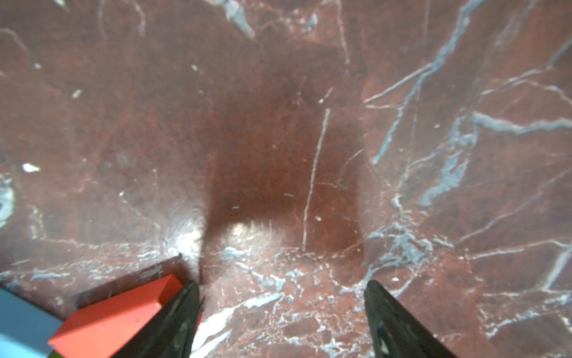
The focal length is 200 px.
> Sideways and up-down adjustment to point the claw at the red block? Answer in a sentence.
The horizontal and vertical correction to target the red block is 85 millimeters to the left and 13 millimeters down.
